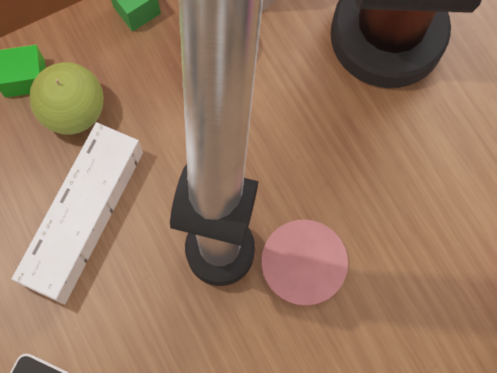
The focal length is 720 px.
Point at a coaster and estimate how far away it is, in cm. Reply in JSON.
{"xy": [304, 262], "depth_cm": 74.0}
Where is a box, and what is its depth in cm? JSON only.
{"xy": [78, 214], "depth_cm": 71.5}
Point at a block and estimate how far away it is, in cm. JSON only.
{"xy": [19, 69], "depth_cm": 76.6}
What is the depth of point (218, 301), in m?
0.731
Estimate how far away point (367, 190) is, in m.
0.767
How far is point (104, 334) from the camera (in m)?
0.720
